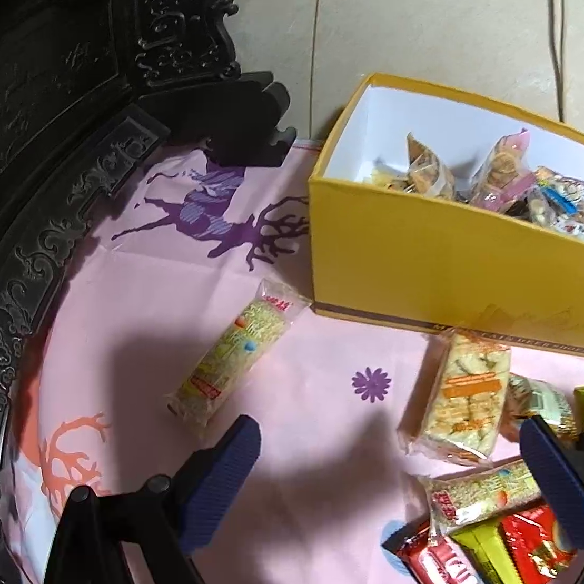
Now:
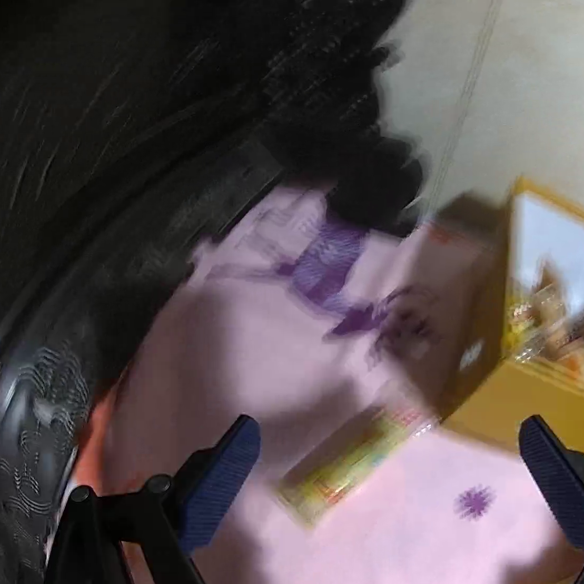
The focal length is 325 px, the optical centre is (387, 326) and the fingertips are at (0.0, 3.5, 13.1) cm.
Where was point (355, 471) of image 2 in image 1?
[231, 361]
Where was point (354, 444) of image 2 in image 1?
[226, 335]
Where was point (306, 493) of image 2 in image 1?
[186, 392]
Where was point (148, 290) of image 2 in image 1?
[55, 255]
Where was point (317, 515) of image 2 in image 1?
[201, 414]
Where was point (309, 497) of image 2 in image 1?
[189, 396]
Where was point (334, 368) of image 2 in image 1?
[214, 280]
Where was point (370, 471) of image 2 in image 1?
[249, 361]
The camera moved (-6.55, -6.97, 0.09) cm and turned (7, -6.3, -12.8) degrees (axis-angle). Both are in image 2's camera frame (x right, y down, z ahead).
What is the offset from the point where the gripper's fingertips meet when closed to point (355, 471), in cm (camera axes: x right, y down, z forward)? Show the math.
Same point in image 1: (231, 361)
Lens distortion: too large to triangulate
Depth by eye ~ 19.2 cm
Right of the camera ~ -2.0 cm
Down from the camera ~ 9.3 cm
Offset = (right, down, depth) - fingertips = (-2.0, 9.3, 19.2) - (0.0, 3.5, 13.1) = (-2.0, 5.8, 6.1) cm
Between the fingers? no
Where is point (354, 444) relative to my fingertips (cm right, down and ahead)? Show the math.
Same point in image 1: (226, 335)
Lens distortion: too large to triangulate
Depth by eye ~ 20.6 cm
Right of the camera ~ -2.2 cm
Down from the camera ~ 7.9 cm
Offset = (right, down, depth) - fingertips = (-2.2, 7.9, 20.6) - (0.0, 3.5, 13.1) = (-2.2, 4.4, 7.5) cm
Between the fingers? no
